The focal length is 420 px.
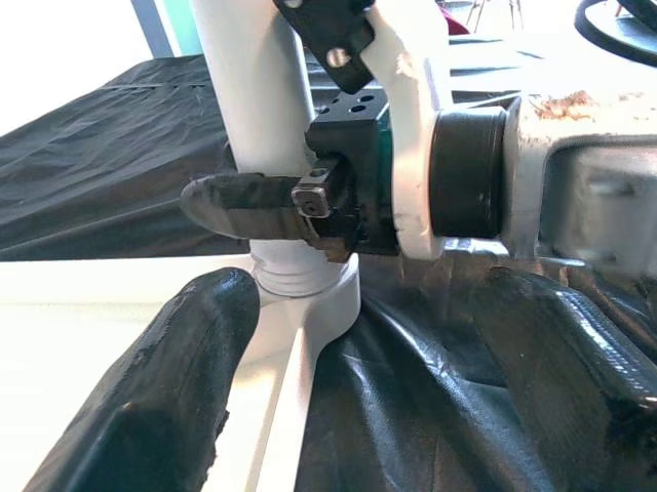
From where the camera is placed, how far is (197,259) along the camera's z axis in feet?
0.767

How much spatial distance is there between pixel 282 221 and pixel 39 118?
60.5 cm

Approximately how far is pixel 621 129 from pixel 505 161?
0.028 meters

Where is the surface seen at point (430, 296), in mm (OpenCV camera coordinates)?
(48, 25, 212)

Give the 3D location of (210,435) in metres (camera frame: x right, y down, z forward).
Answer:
(-0.021, 0.032, 0.071)

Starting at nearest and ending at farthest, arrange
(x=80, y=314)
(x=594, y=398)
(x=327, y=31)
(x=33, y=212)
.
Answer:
(x=594, y=398) → (x=327, y=31) → (x=80, y=314) → (x=33, y=212)

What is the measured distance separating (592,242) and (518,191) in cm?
2.3

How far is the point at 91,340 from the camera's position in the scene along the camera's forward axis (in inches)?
8.42

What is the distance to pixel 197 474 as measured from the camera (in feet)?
0.223

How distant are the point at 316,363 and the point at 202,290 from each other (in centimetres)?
11.8

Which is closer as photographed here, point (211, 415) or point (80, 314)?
point (211, 415)

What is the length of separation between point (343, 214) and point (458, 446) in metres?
0.095

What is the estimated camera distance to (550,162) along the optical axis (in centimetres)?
11.0

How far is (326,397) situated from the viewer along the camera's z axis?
0.176 metres

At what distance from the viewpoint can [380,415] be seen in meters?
0.167

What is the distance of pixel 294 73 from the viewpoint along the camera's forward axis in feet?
0.487

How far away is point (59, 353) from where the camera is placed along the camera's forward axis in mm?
210

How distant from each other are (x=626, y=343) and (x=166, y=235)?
0.287 meters

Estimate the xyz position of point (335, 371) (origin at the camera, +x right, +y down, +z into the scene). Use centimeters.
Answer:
(0.0, 5.5, 18.6)

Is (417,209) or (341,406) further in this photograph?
(341,406)

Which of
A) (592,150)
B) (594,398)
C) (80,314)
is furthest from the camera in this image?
(80,314)

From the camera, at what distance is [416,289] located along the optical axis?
0.218 metres

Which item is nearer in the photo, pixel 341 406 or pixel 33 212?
pixel 341 406
